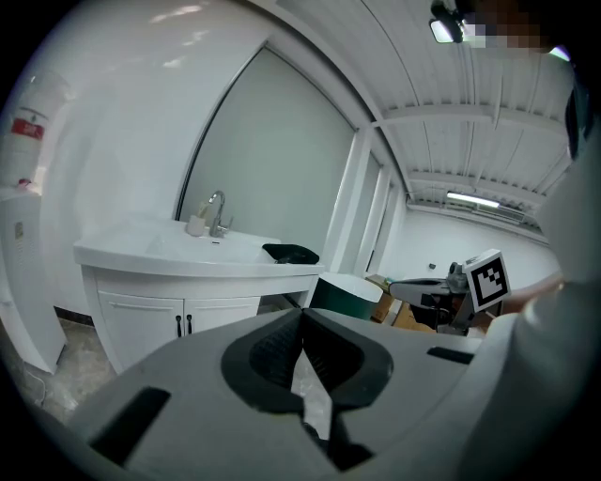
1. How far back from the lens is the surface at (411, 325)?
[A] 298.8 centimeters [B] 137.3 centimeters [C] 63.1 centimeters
B
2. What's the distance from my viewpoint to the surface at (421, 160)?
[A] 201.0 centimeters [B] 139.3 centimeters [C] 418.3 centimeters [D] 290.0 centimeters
A
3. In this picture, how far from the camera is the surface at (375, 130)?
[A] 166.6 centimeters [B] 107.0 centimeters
A
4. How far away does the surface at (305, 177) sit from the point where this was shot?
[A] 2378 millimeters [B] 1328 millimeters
B
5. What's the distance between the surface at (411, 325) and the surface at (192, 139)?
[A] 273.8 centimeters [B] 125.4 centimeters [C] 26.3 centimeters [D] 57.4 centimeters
A
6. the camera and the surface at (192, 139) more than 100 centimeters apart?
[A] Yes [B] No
B
